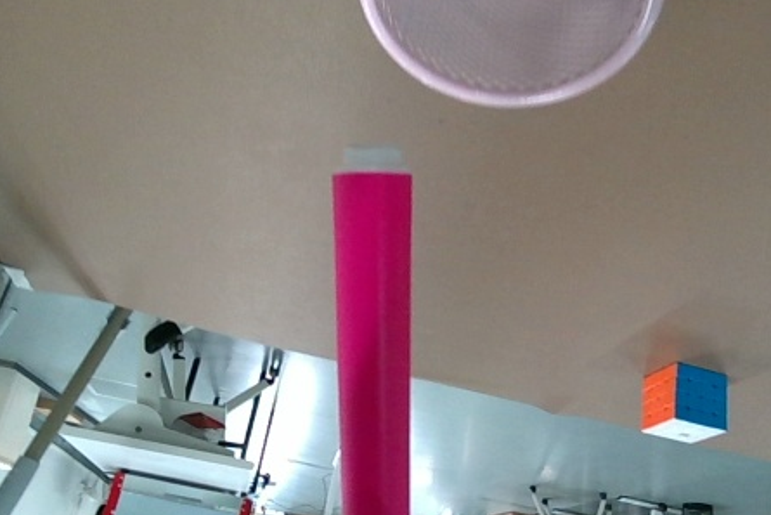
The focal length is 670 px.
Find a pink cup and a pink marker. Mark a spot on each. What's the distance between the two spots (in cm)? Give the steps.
Pink cup: pixel (511, 13), depth ≈ 24.1 cm
Pink marker: pixel (375, 399), depth ≈ 12.3 cm
Gap across the image ≈ 13.8 cm
Depth gap = 24.1 − 12.3 = 11.8 cm
Straight-line distance = √(gap across the image² + depth gap²) = √(13.8² + 11.8²) = 18.2 cm
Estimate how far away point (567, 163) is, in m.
0.407
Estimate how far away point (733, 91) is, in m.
0.334
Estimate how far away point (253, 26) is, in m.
0.344
